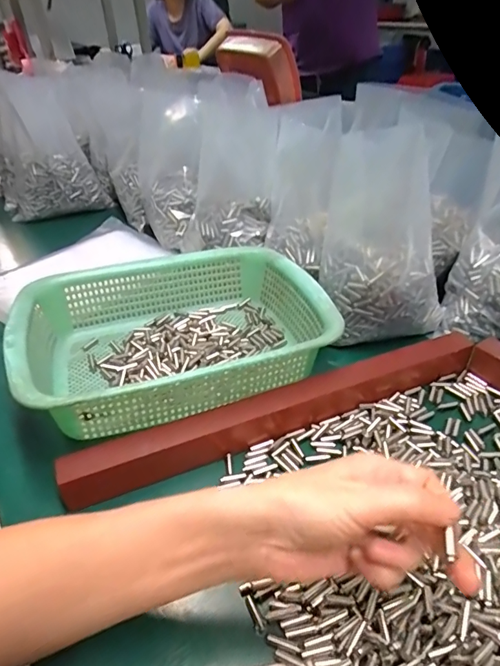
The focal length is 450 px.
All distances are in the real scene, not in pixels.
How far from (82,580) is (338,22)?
1.76 meters

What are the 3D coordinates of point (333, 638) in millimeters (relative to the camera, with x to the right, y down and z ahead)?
(51, 186, 272)

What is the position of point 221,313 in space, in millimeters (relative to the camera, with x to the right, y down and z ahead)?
(-36, -24, 552)

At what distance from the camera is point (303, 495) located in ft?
0.74

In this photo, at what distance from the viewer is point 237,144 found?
1.992 feet

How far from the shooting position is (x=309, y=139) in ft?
1.52

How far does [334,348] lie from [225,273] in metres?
0.17

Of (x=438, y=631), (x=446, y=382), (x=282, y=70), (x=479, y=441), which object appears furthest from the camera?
(x=282, y=70)

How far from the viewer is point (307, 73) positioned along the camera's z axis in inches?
63.37

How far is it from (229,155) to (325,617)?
1.748ft

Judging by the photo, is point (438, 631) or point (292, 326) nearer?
point (438, 631)

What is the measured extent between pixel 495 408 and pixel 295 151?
0.35m

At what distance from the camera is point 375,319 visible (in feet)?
1.55

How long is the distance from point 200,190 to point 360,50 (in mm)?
1342

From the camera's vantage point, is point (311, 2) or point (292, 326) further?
point (311, 2)

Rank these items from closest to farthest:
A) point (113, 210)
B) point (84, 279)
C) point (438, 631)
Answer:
1. point (438, 631)
2. point (84, 279)
3. point (113, 210)

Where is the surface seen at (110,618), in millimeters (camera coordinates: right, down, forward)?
(-77, 158, 246)

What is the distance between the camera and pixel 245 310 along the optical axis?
559 millimetres

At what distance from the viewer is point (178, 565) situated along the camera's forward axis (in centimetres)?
23.6

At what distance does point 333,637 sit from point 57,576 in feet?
0.55

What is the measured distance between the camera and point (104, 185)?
0.86 metres

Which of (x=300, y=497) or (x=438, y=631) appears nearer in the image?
(x=300, y=497)

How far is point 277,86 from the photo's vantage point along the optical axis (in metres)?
1.22
